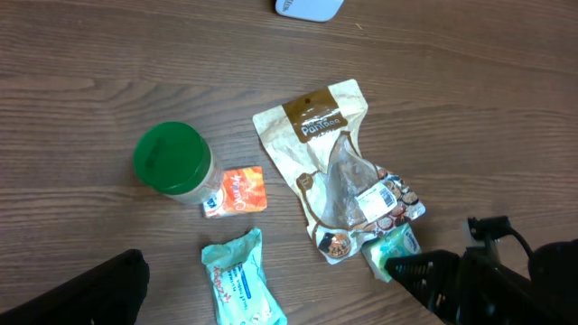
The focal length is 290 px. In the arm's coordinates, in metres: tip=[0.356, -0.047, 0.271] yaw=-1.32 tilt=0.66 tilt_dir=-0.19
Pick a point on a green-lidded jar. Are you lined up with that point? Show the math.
Green-lidded jar: at (177, 166)
Where the gripper would land if lowered vertically: (216, 219)
Gap right in the image: about -0.043 m
Gap up in the image: about 0.050 m
Image right, in the arm's axes = (cos(yaw), sin(yaw)) = (cos(-1.32), sin(-1.32)) = (0.248, -0.969)
Image up, in the arm's axes = (-sin(yaw), cos(yaw)) = (0.969, 0.248)
Move = gap right * image right + gap up * image up = -0.043 * (0.248, -0.969) + 0.050 * (0.969, 0.248) = (0.038, 0.054) m
Target = tip + move = (0.356, -0.047) + (0.038, 0.054) = (0.394, 0.007) m
Length of the move = sqrt(0.038^2 + 0.054^2) = 0.066 m
Lined up (within 0.02 m)? 0.066 >= 0.02, so no
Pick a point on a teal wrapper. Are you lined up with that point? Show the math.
Teal wrapper: at (246, 303)
Where the gripper would land if lowered vertically: (216, 219)
Gap right in the image: about 0.036 m
Gap up in the image: about -0.096 m
Image right, in the arm's axes = (cos(yaw), sin(yaw)) = (cos(-1.32), sin(-1.32)) = (0.248, -0.969)
Image up, in the arm's axes = (-sin(yaw), cos(yaw)) = (0.969, 0.248)
Move = gap right * image right + gap up * image up = 0.036 * (0.248, -0.969) + (-0.096) * (0.969, 0.248) = (-0.084, -0.059) m
Target = tip + move = (0.356, -0.047) + (-0.084, -0.059) = (0.272, -0.106) m
Length of the move = sqrt((-0.084)^2 + (-0.059)^2) = 0.103 m
Lined up (within 0.02 m)? 0.103 >= 0.02, so no
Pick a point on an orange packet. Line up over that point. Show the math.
Orange packet: at (239, 198)
Where the gripper would land if lowered vertically: (216, 219)
Gap right in the image: about 0.025 m
Gap up in the image: about 0.024 m
Image right, in the arm's axes = (cos(yaw), sin(yaw)) = (cos(-1.32), sin(-1.32)) = (0.248, -0.969)
Image up, in the arm's axes = (-sin(yaw), cos(yaw)) = (0.969, 0.248)
Move = gap right * image right + gap up * image up = 0.025 * (0.248, -0.969) + 0.024 * (0.969, 0.248) = (0.029, -0.018) m
Target = tip + move = (0.356, -0.047) + (0.029, -0.018) = (0.385, -0.065) m
Length of the move = sqrt(0.029^2 + (-0.018)^2) = 0.034 m
Already lined up (within 0.02 m)? 0.034 >= 0.02, so no
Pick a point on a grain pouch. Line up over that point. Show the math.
Grain pouch: at (359, 202)
Where the gripper would land if lowered vertically: (216, 219)
Gap right in the image: about 0.178 m
Gap up in the image: about 0.021 m
Image right, in the arm's axes = (cos(yaw), sin(yaw)) = (cos(-1.32), sin(-1.32)) = (0.248, -0.969)
Image up, in the arm's axes = (-sin(yaw), cos(yaw)) = (0.969, 0.248)
Move = gap right * image right + gap up * image up = 0.178 * (0.248, -0.969) + 0.021 * (0.969, 0.248) = (0.064, -0.167) m
Target = tip + move = (0.356, -0.047) + (0.064, -0.167) = (0.420, -0.214) m
Length of the move = sqrt(0.064^2 + (-0.167)^2) = 0.179 m
Already lined up (within 0.02 m)? 0.179 >= 0.02, so no
